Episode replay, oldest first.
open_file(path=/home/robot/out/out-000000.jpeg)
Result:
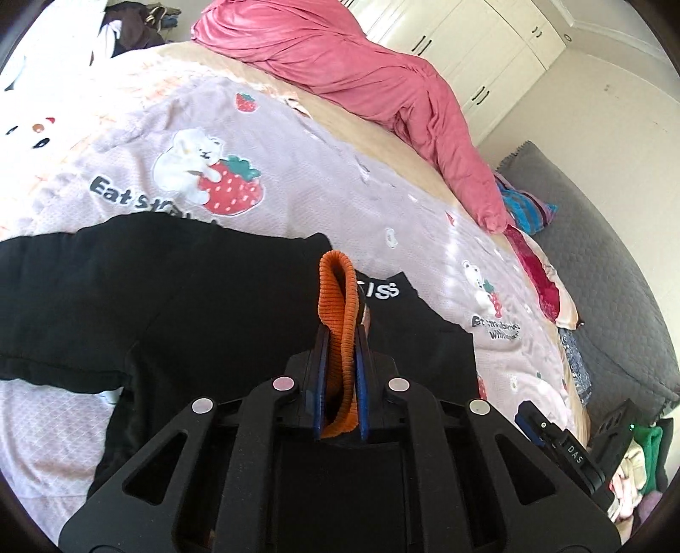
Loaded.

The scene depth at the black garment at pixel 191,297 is 0.18 m.
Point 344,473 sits 0.16 m from the camera.
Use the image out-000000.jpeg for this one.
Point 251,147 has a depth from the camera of 0.36 m.
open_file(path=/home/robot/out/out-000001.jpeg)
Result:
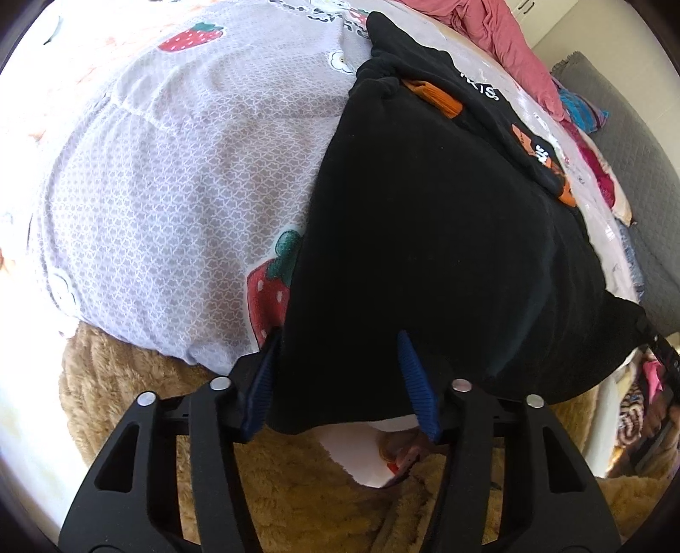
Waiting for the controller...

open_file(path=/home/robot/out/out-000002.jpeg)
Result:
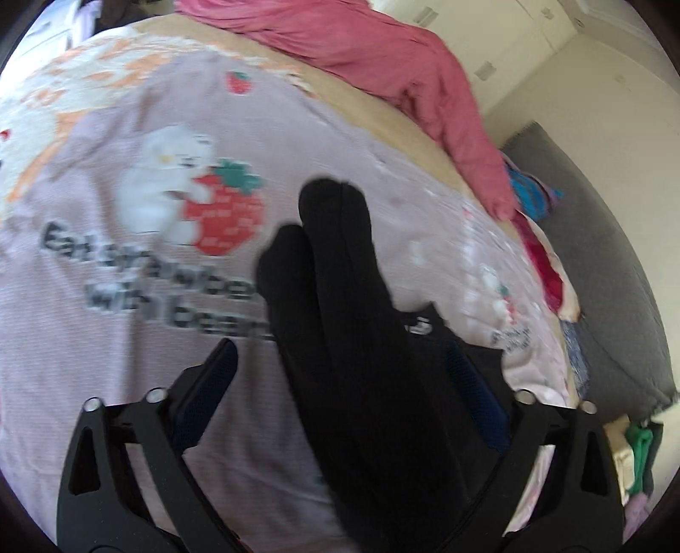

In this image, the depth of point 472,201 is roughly 0.77 m.
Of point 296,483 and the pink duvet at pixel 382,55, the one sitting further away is the pink duvet at pixel 382,55.
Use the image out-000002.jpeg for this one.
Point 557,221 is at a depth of 1.18 m.
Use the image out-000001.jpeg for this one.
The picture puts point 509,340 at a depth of 0.14 m.
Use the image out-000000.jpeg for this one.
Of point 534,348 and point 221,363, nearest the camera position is point 221,363.
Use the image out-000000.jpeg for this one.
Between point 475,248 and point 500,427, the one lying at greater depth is point 475,248.
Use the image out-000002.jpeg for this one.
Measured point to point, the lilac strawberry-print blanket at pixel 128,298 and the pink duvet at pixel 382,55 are 1.00 m apart.
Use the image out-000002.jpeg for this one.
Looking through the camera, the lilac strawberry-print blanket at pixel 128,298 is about 0.13 m away.
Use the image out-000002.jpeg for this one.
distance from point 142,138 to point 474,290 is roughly 0.53 m
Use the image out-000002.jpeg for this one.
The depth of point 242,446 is 0.14 m.
